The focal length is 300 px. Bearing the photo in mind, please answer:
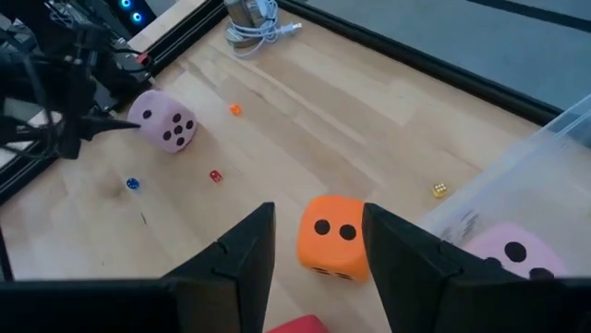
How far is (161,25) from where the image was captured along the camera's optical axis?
29.23 inches

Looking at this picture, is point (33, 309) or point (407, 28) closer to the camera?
point (33, 309)

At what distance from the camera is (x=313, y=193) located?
43.0 centimetres

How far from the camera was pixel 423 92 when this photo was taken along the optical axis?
459 mm

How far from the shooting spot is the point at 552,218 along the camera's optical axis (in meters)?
0.336

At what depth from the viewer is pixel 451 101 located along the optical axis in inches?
17.30

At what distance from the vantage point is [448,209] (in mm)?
371

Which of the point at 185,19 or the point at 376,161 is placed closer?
the point at 376,161

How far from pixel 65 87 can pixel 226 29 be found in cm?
36.0

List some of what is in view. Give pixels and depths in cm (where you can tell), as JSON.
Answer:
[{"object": "red die", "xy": [297, 325]}, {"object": "clear plastic bin", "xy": [530, 200]}, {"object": "orange die", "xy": [333, 235], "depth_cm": 31.5}]

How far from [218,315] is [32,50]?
0.439m

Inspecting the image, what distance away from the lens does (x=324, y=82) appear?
1.711 feet

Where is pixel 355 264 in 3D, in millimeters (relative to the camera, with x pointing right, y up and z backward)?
(61, -97, -299)

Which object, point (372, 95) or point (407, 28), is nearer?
point (372, 95)

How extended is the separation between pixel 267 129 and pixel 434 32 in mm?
1609

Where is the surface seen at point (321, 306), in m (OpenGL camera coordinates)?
(0.033, -0.168, -0.358)

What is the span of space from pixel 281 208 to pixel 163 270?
0.640 ft

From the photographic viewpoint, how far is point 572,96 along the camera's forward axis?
38.4 cm
